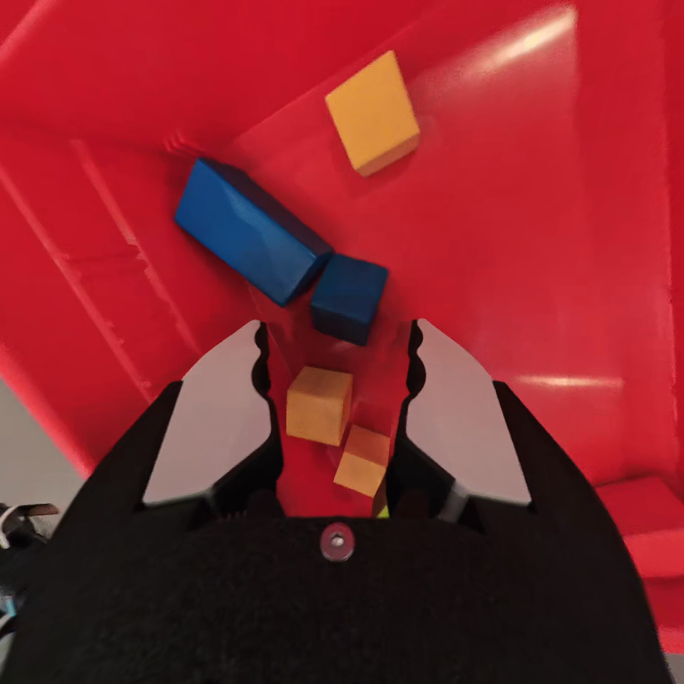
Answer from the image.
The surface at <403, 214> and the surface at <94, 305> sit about 4.9 in from each other.
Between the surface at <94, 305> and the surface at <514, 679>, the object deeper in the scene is the surface at <94, 305>.
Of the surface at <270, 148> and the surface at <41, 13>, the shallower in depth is the surface at <41, 13>.
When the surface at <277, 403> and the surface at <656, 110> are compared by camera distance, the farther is the surface at <277, 403>.
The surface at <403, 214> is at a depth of 5.1 in.
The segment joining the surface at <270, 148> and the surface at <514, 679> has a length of 6.8 in.
